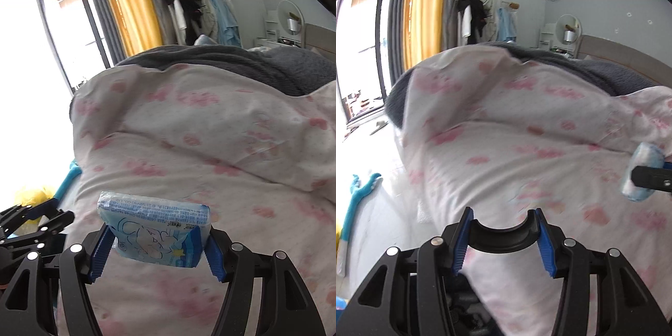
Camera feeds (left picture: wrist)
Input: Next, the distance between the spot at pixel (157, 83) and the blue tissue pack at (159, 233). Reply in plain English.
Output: My estimate is 28.9 cm.
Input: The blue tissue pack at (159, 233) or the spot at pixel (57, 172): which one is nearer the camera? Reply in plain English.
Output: Should be the blue tissue pack at (159, 233).
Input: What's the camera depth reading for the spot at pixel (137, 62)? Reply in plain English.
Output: The camera is 27.9 cm from the spot at pixel (137, 62).
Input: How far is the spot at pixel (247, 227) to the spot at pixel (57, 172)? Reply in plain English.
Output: ~132.9 cm
